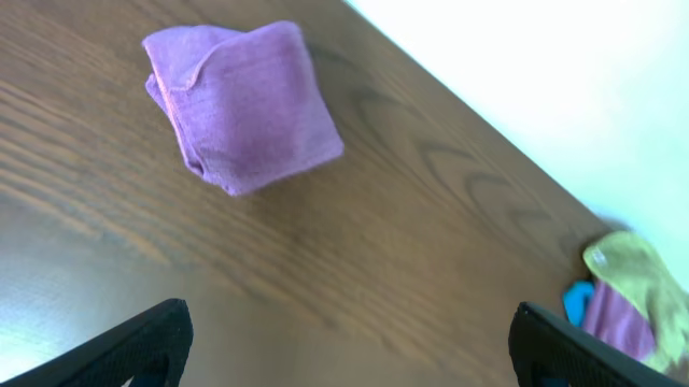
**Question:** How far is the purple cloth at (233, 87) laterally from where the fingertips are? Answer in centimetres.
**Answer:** About 10.0 centimetres left, I think.

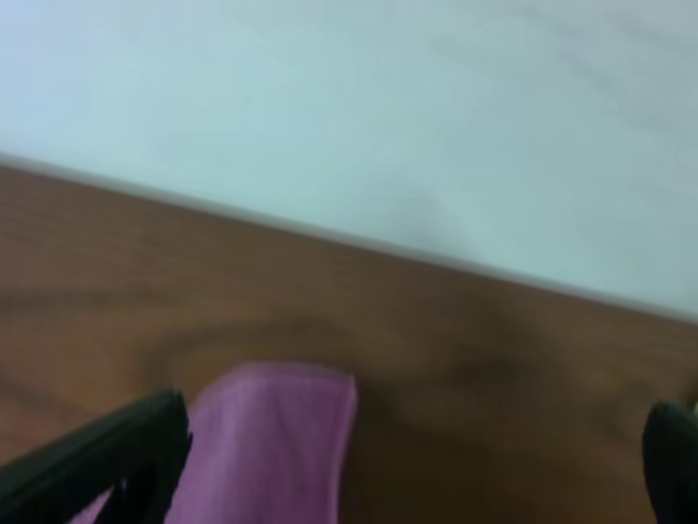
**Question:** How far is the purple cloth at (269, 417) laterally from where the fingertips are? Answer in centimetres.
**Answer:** About 6.9 centimetres left, I think.

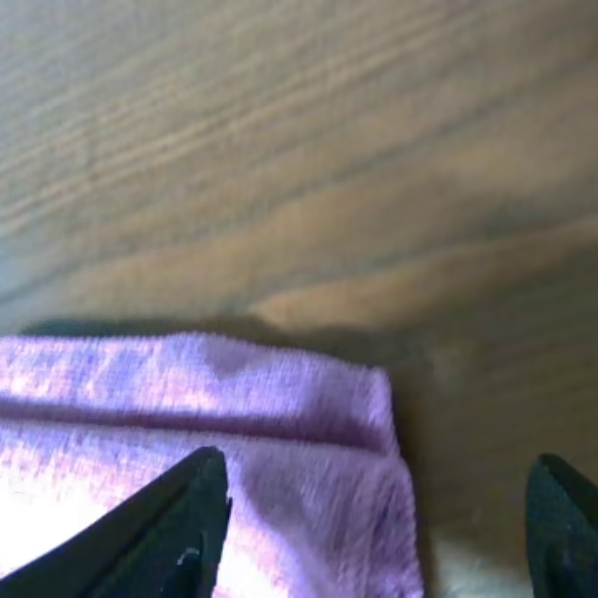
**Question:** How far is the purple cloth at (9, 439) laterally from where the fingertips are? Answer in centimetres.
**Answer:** About 9.5 centimetres left, I think.

